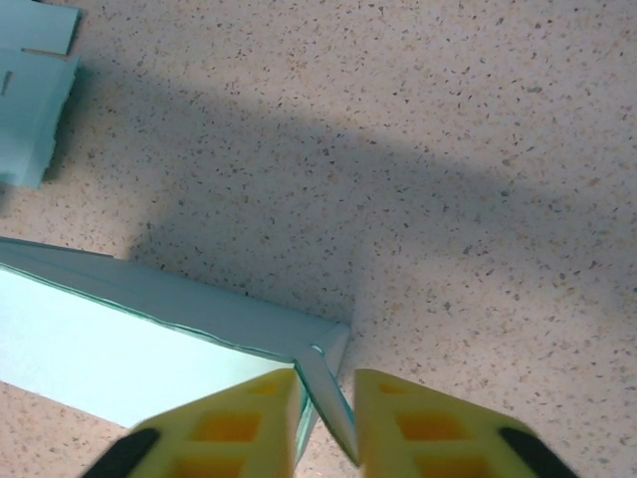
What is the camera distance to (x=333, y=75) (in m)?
0.240

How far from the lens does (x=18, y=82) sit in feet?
0.958

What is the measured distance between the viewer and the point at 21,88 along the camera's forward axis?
0.953 feet

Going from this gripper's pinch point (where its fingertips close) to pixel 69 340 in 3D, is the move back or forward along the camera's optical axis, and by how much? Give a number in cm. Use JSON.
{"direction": "forward", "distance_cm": 2.9}

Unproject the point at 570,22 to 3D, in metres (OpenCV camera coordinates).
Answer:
(0.139, -0.123, 0.214)

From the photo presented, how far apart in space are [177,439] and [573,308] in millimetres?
200

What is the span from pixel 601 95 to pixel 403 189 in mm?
115

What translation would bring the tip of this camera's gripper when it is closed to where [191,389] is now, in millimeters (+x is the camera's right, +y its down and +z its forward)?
(-39, 9, 22)

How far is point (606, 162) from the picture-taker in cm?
20.0

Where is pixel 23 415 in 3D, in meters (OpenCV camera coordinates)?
(-0.193, 0.112, 0.251)

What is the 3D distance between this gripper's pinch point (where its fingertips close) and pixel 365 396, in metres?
0.020

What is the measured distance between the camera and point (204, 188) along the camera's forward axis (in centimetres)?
24.7

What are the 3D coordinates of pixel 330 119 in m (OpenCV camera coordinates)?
(0.007, -0.074, 0.236)

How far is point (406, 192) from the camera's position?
0.722 ft

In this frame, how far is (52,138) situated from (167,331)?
23.0 cm

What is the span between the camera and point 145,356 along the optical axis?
0.117 meters

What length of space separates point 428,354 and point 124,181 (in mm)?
220

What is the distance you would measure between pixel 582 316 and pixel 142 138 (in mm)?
282

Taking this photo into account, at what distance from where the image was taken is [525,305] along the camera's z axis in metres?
0.199

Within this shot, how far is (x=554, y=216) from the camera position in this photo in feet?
0.662

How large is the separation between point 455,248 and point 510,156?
0.192 feet

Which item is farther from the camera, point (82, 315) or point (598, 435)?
point (598, 435)

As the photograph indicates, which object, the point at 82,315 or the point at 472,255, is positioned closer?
the point at 82,315

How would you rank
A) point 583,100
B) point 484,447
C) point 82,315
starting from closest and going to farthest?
1. point 484,447
2. point 82,315
3. point 583,100

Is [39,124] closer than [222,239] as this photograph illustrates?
No

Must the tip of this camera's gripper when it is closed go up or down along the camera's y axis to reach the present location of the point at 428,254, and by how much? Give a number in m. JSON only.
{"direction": "up", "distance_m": 0.028}

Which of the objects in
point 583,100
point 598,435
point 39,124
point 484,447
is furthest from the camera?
point 39,124
